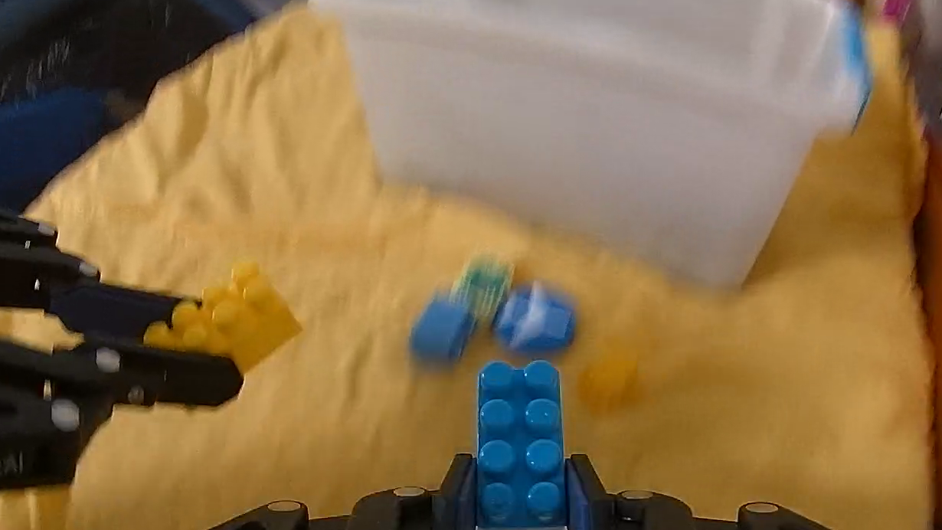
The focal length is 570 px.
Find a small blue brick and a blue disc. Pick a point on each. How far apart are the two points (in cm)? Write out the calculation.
Small blue brick: pixel (442, 330), depth ≈ 25.0 cm
Blue disc: pixel (537, 318), depth ≈ 26.3 cm
Offset across the image ≈ 4.2 cm
Depth offset = 26.3 − 25.0 = 1.3 cm
Distance = √(offset across the image² + depth offset²) = √(4.2² + 1.3²) = 4.4 cm
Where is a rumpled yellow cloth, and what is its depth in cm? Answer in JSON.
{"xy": [236, 189], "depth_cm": 33.0}
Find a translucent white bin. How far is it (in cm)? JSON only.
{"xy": [589, 127], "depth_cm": 24.6}
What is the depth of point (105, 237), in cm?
29.6
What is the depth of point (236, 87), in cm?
40.1
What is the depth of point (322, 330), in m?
0.262
